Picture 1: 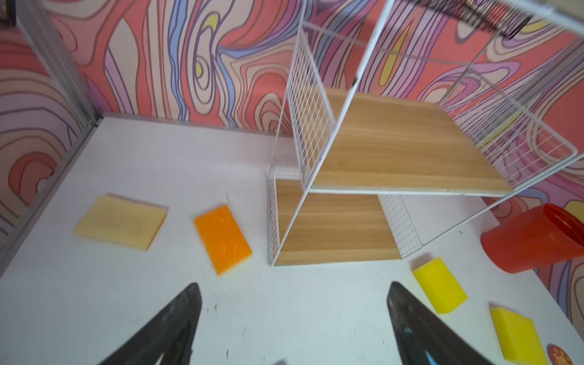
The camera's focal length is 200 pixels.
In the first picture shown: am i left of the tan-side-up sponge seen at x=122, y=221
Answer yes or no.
no
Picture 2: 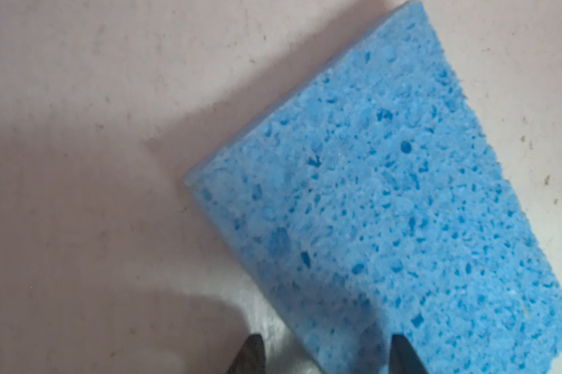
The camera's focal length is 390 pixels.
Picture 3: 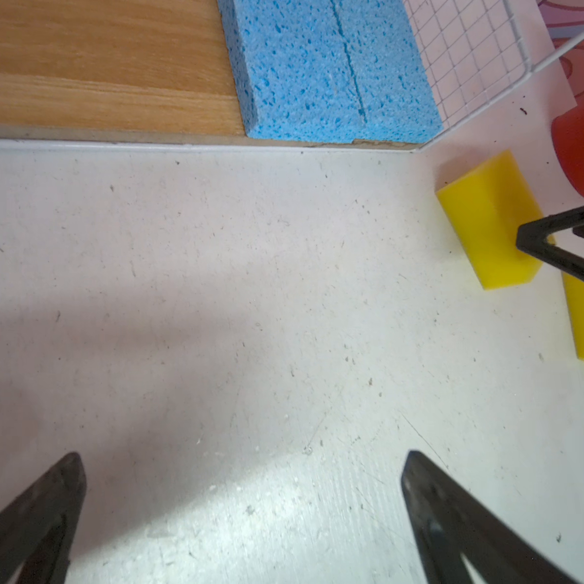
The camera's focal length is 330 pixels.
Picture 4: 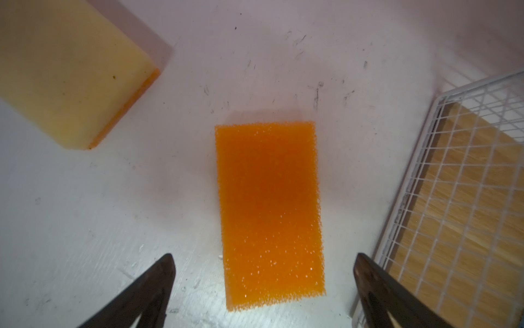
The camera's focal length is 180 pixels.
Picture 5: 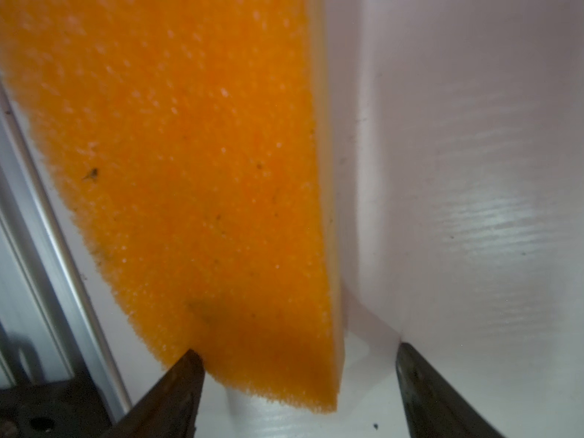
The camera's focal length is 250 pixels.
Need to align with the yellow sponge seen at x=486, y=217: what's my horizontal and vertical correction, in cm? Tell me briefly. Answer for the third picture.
Approximately 18.2 cm to the right and 2.2 cm up.
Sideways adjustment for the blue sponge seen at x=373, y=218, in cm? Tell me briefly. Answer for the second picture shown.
1.3 cm to the right, more or less.
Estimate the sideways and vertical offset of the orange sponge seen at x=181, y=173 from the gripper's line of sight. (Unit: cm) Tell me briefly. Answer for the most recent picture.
You'd go 3.4 cm to the left and 6.6 cm up.
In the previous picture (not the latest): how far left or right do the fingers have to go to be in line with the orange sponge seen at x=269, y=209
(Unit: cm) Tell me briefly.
Should be 0.5 cm to the right.
